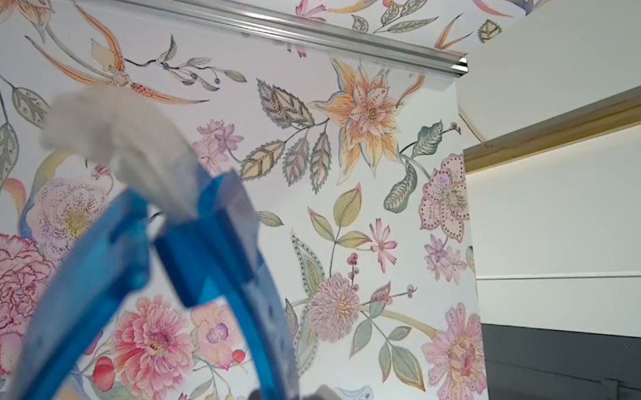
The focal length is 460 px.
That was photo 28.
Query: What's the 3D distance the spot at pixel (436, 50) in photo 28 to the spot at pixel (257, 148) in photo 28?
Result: Around 43.6 cm, point to point.
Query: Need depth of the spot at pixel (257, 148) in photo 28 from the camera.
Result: The depth is 74.9 cm.
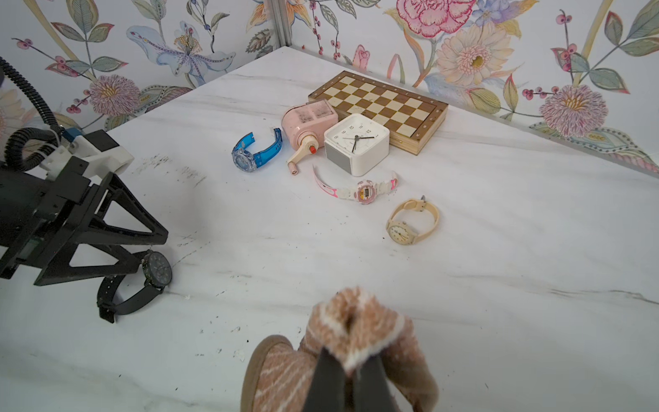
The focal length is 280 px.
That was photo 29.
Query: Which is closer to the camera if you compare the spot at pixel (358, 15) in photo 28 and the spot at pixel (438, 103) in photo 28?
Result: Closer: the spot at pixel (358, 15) in photo 28
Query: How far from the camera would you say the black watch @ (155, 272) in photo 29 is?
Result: The camera is 34.0 cm from the black watch @ (155, 272) in photo 29.
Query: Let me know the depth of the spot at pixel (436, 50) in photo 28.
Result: It's 92.6 cm away.
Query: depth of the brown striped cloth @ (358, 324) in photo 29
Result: About 8.5 cm.
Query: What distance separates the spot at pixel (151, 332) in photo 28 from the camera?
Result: About 63.2 cm.
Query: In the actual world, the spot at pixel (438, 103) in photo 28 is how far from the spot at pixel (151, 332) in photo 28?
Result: Best guess: 67.9 cm.
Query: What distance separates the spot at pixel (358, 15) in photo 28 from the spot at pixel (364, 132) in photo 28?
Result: Somewhere around 19.7 cm.
